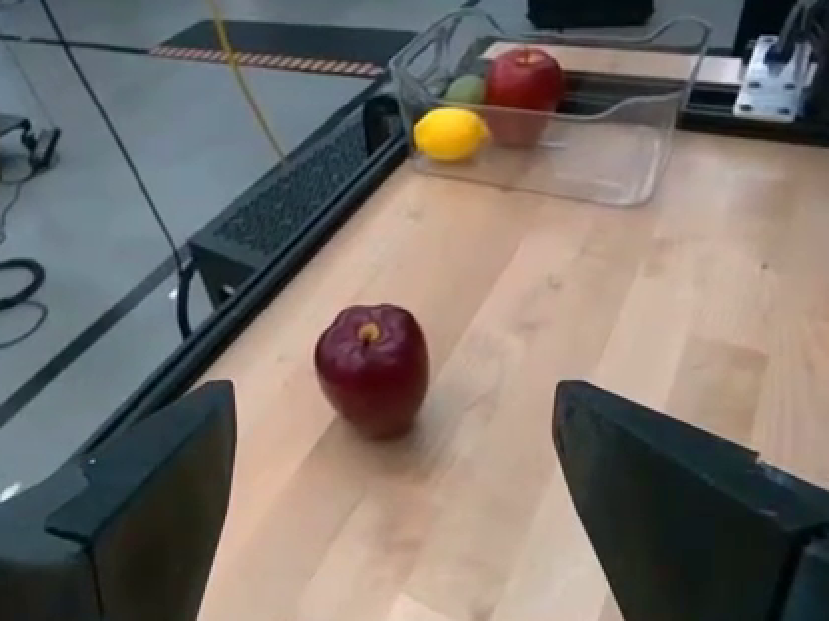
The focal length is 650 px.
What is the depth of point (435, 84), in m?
0.65
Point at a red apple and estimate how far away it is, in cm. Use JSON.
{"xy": [373, 367], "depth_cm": 36.8}
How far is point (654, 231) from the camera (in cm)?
52.8
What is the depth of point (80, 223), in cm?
236.8
